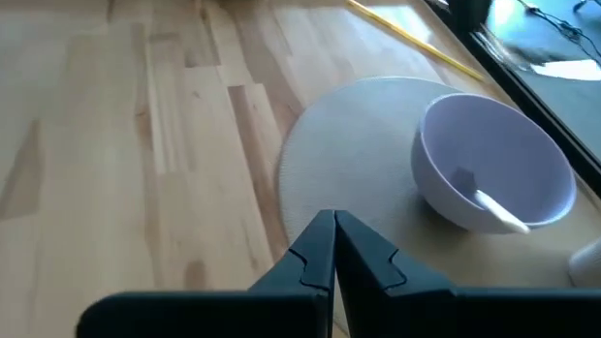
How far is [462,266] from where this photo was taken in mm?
300

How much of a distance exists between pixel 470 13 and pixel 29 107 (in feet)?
2.11

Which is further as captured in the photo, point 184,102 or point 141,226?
point 184,102

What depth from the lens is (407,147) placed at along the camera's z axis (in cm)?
37.6

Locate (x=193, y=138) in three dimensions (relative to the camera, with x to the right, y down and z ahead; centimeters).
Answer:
(-11.3, -3.3, 33.6)

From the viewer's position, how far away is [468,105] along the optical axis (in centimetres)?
32.8

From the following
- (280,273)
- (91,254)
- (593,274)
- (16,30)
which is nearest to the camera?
(280,273)

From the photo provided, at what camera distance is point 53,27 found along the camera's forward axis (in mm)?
394

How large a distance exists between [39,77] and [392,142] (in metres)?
0.40

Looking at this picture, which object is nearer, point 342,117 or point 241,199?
point 241,199

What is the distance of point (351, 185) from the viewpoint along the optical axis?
1.094ft

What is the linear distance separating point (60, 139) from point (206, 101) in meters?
0.15

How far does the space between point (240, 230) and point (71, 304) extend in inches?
5.37

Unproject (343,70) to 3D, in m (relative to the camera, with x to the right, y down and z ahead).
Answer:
(0.060, -0.137, 0.437)

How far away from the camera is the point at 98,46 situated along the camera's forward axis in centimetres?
38.7

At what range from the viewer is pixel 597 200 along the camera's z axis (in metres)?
0.37

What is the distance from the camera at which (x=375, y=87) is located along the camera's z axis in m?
0.43
